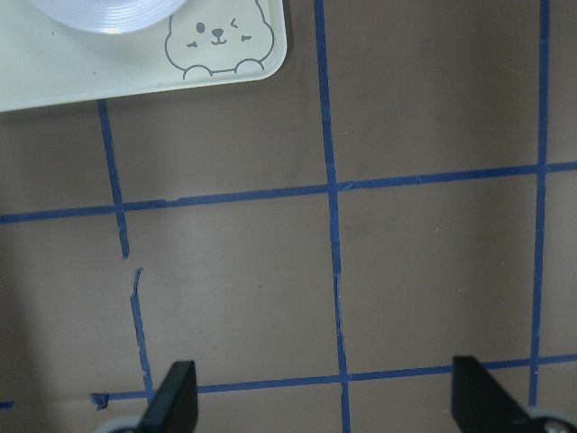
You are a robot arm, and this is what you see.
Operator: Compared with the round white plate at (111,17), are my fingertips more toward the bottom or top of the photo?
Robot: The fingertips are closer to the bottom edge than the round white plate at (111,17).
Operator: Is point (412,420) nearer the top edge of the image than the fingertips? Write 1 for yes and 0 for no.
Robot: 0.
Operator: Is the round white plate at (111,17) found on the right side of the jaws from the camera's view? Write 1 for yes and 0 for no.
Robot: 0
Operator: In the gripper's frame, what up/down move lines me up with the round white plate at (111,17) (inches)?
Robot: The gripper should go 9.2 in up.
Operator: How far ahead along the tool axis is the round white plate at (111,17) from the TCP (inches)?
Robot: 11.9 in from the fingertips.
